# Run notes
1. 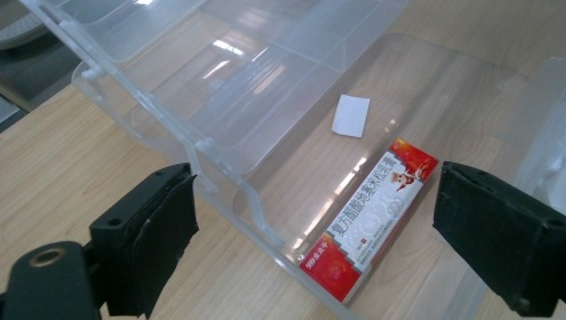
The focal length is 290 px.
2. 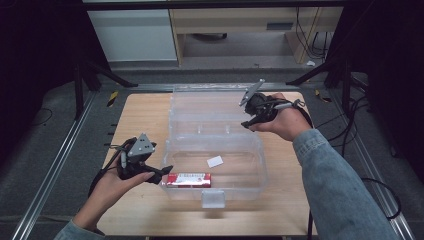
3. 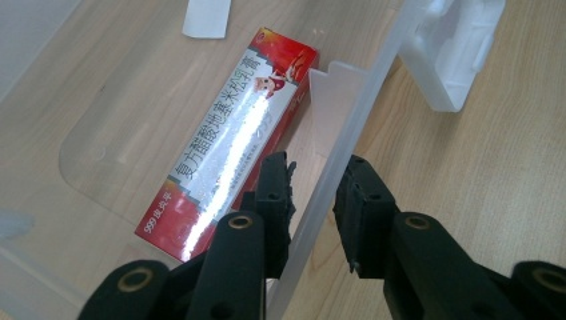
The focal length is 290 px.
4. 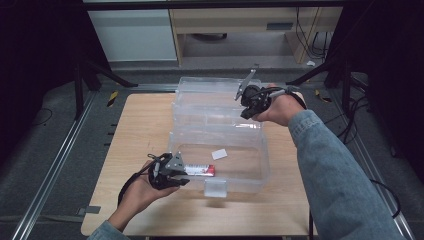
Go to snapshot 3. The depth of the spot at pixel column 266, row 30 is 17.6 cm.
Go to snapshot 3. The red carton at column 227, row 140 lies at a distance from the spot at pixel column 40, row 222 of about 14.3 cm.
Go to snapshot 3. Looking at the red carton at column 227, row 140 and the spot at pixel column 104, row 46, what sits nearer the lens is the red carton at column 227, row 140.
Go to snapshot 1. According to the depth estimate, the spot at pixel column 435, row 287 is 21.5 cm from the camera.
